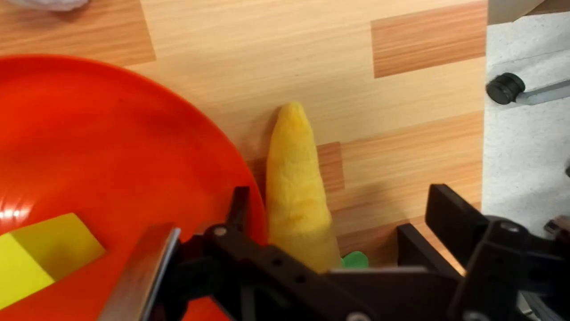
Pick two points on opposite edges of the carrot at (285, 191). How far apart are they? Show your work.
True span ≈ 3.3 cm
Edge pixels: (265, 196), (323, 184)
Apparent span = √((323 − 265)² + (196 − 184)²) = 59 px
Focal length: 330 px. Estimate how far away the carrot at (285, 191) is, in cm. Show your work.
Depth = focal length × true span ÷ apparent span = 330 × 3.3 ÷ 59 = 18.5 cm
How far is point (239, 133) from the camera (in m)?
0.19
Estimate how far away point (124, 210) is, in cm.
18.7
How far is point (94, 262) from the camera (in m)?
0.19
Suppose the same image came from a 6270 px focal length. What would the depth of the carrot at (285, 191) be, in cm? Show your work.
Depth = focal length × true span ÷ apparent span = 6270 × 3.3 ÷ 59 = 350.7 cm
